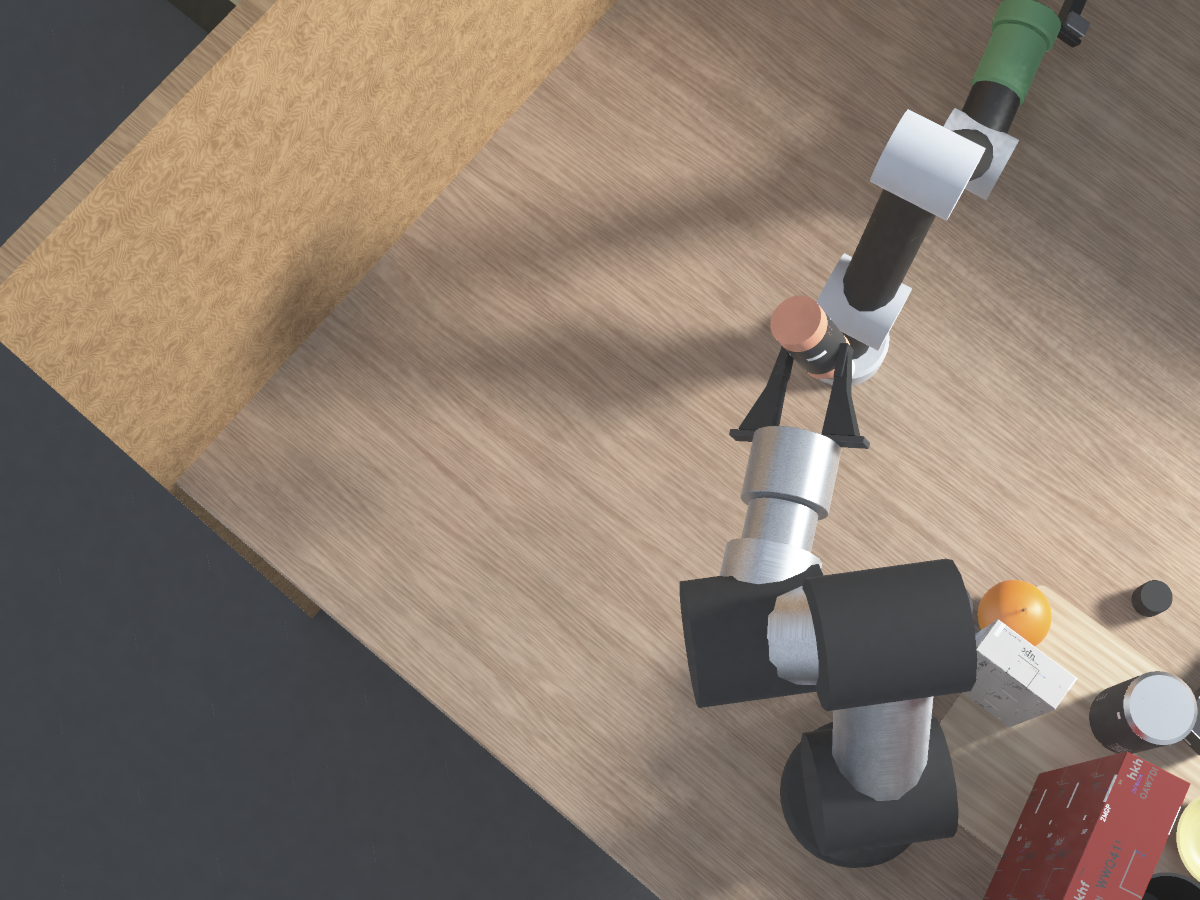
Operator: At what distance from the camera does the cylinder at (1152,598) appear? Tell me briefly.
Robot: 5.4 feet from the camera.
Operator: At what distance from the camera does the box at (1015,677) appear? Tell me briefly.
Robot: 4.8 feet from the camera.
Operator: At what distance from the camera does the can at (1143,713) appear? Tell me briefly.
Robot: 5.0 feet from the camera.
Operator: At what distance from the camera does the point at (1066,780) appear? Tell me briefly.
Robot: 4.9 feet from the camera.
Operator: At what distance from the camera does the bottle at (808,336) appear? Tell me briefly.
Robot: 4.6 feet from the camera.
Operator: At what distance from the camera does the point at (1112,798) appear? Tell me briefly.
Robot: 4.4 feet from the camera.
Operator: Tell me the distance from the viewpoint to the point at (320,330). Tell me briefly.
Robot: Maybe 5.7 feet.
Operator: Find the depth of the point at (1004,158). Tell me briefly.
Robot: Maybe 5.5 feet.
